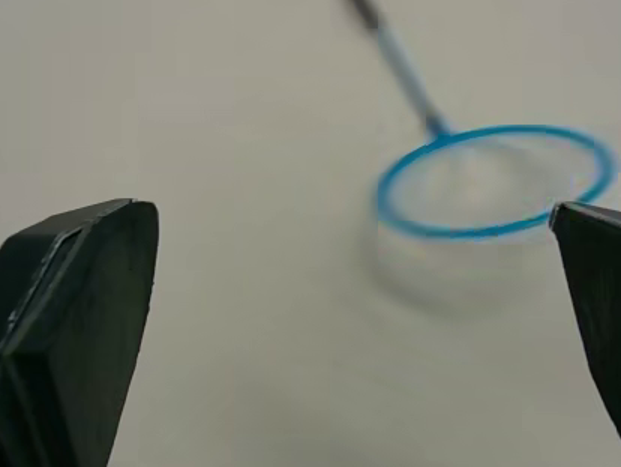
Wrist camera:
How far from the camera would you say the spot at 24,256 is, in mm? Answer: 68 millimeters
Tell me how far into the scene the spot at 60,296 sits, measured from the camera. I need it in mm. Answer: 63 millimeters
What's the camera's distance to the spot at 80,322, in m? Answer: 0.06 meters
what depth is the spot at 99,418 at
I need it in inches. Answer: 3 inches
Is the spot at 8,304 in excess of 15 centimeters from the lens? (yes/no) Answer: No
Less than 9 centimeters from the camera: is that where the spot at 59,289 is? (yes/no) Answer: Yes
